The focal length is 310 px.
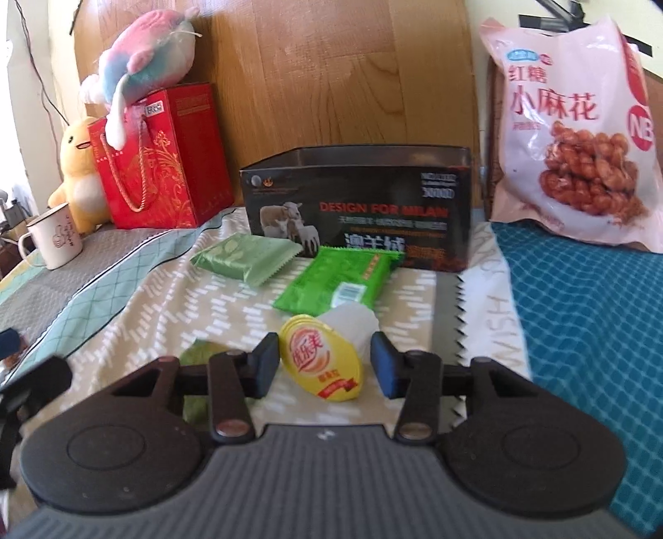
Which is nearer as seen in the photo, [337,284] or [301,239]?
[337,284]

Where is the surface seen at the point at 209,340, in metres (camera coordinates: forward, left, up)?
(0.197, 0.078, -0.051)

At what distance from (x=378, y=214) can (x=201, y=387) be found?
7.24 inches

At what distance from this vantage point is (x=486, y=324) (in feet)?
0.553

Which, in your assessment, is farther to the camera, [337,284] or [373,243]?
[373,243]

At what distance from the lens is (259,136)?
1.368ft

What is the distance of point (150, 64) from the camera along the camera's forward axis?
0.274m

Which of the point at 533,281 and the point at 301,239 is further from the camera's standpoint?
the point at 301,239

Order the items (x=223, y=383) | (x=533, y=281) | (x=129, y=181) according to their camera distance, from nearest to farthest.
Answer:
(x=223, y=383), (x=533, y=281), (x=129, y=181)

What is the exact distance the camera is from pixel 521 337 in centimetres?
15.3

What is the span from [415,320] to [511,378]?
0.116 metres

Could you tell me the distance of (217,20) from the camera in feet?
1.053

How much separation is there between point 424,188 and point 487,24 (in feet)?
0.793

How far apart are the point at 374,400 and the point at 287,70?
0.384 meters

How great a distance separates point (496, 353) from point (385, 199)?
0.133 meters

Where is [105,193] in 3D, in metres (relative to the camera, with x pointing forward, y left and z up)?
(0.420, 0.369, 0.122)

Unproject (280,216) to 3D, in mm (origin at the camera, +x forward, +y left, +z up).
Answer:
(268, 38, 43)

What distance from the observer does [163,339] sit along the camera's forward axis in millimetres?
195

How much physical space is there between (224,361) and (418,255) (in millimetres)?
184

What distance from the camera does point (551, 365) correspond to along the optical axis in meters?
0.127

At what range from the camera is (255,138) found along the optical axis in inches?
16.57

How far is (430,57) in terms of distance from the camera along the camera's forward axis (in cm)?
27.9

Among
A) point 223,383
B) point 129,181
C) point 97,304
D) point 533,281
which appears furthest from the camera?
point 129,181
